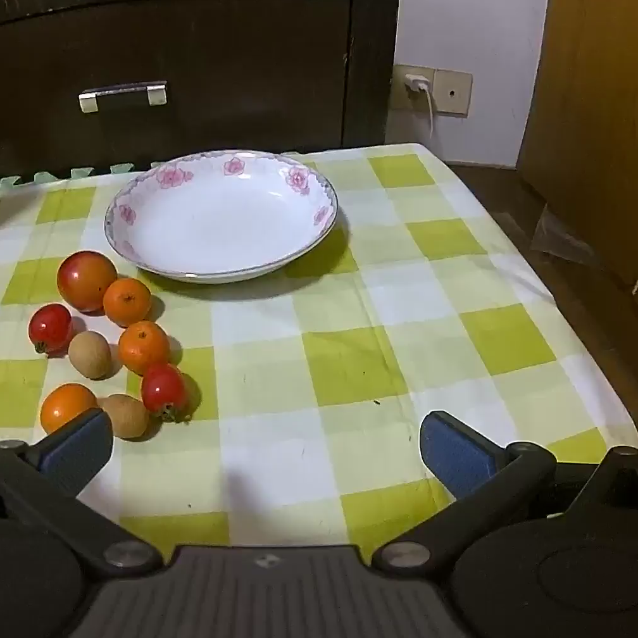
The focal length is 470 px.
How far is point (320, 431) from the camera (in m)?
0.25
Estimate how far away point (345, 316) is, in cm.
31.8
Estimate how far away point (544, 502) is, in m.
0.07
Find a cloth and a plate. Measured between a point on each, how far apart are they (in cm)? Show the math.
Cloth: pixel (388, 321), depth: about 31.3 cm
Plate: pixel (223, 219), depth: about 39.4 cm
Difference across the image: about 14.5 cm
Depth difference = 39.4 - 31.3 = 8.1 cm
Straight-line distance = sqrt(difference across the image^2 + depth difference^2) = sqrt(14.5^2 + 8.1^2) = 16.6 cm
